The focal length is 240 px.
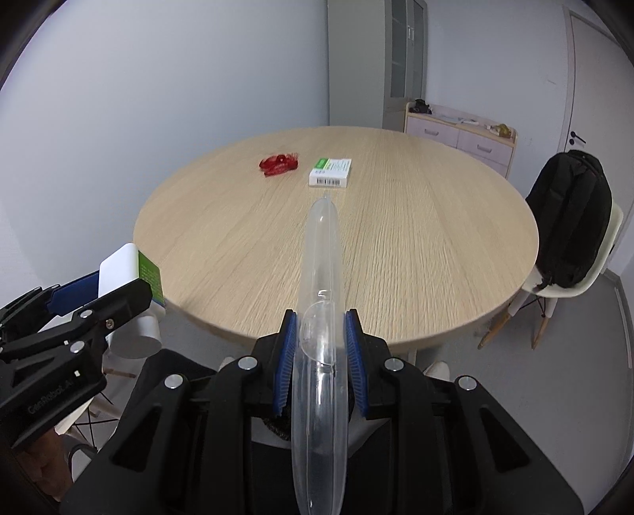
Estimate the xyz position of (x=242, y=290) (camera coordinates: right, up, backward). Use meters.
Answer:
(-0.077, -0.031, -0.222)

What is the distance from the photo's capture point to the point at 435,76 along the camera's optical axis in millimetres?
1426

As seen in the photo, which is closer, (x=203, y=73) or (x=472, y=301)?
(x=472, y=301)

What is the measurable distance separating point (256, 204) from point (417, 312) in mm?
269

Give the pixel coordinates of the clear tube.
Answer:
[320,317]

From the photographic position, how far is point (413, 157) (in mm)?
523

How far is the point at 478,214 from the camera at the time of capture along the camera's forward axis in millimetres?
323

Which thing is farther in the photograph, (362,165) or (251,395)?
(362,165)

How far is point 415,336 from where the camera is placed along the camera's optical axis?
179mm

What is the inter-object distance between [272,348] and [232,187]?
0.383 meters

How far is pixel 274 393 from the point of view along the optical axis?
68 mm

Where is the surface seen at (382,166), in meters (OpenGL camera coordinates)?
(0.120, 0.189, -0.465)

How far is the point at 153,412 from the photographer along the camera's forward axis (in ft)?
0.163

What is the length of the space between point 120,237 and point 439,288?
114.0 centimetres

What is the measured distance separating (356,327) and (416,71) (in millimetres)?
1980

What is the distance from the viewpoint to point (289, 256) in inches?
10.18

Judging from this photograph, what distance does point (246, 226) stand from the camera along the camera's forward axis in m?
0.306
